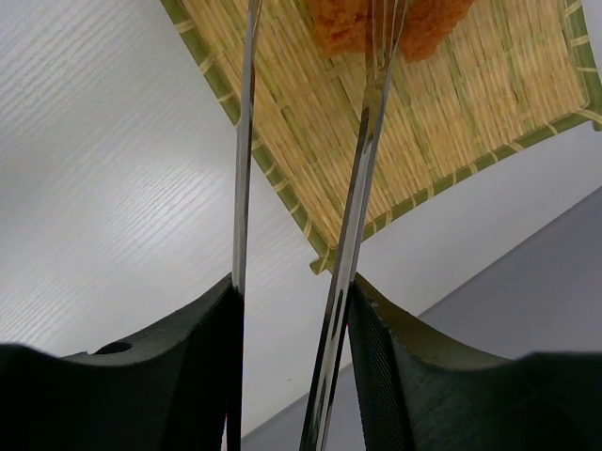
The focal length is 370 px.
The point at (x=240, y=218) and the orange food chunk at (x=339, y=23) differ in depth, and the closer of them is the orange food chunk at (x=339, y=23).
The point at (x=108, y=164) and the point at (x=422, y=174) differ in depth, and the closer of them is the point at (x=108, y=164).
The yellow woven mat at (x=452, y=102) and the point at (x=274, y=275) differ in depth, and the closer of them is the yellow woven mat at (x=452, y=102).
